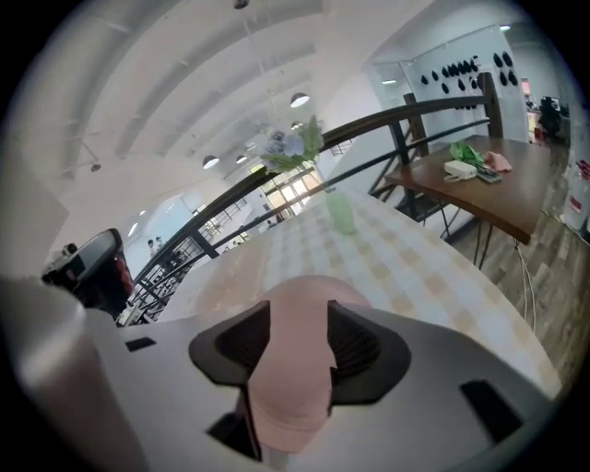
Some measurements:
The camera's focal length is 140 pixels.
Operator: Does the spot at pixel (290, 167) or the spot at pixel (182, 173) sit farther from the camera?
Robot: the spot at pixel (182, 173)
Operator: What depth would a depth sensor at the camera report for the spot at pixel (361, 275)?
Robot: 24.7 cm
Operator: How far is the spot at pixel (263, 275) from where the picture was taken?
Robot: 40.5 cm
